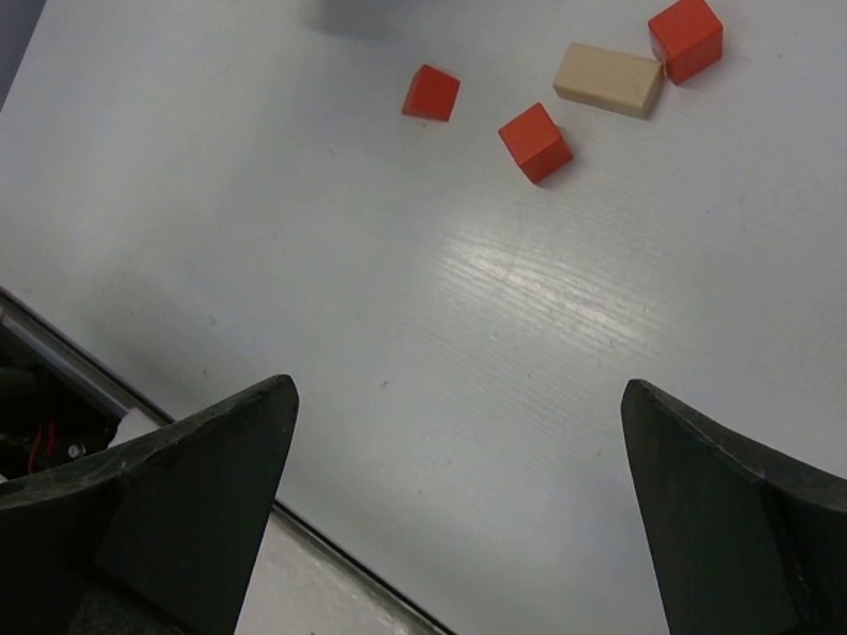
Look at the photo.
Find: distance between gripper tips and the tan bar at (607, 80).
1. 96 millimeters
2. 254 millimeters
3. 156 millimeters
2
